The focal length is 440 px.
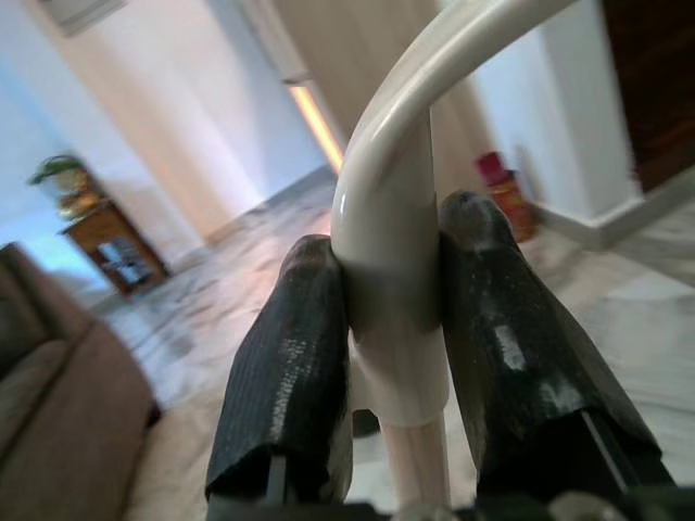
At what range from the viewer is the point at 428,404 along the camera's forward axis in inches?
4.22

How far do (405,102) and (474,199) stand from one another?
4.0 centimetres

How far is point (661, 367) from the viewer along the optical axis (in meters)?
0.895

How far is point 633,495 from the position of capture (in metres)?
0.082

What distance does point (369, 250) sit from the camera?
79mm

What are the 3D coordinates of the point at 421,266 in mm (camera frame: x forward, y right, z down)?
(82, 14, 2)

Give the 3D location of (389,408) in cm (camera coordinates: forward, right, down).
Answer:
(10.9, 1.0, 3.9)

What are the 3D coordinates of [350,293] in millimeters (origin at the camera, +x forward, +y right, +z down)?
(87, 1, 8)

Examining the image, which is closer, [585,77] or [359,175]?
[359,175]

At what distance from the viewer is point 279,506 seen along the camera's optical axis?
0.325 feet

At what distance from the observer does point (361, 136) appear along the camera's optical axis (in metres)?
0.070

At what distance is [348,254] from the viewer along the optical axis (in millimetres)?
82

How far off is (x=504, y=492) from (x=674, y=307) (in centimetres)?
110.5

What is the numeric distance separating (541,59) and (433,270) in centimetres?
111.2

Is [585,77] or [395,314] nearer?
[395,314]

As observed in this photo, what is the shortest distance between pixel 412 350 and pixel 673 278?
1.184 metres

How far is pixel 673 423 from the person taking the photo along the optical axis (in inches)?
32.96

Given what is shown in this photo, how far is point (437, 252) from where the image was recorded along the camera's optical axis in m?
0.084

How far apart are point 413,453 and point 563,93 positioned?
1099 mm
